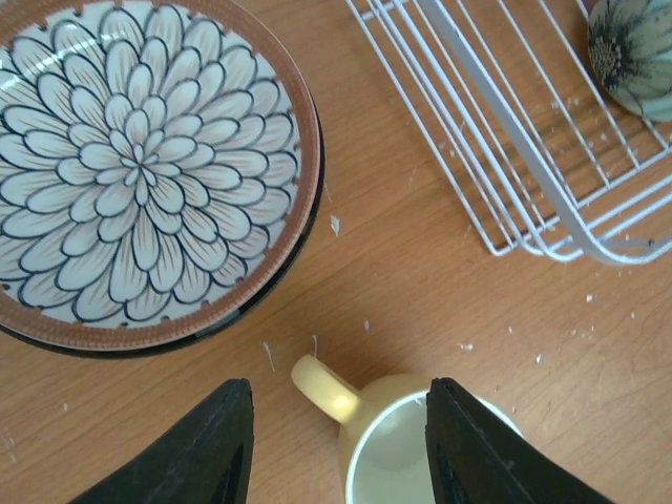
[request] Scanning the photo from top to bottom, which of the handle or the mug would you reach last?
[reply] The mug
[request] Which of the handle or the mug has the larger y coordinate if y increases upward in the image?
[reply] The handle
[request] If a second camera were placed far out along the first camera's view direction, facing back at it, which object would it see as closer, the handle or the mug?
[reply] The mug
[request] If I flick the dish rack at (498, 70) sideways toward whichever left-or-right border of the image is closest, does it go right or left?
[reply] Right
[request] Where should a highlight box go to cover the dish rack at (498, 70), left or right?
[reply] Right
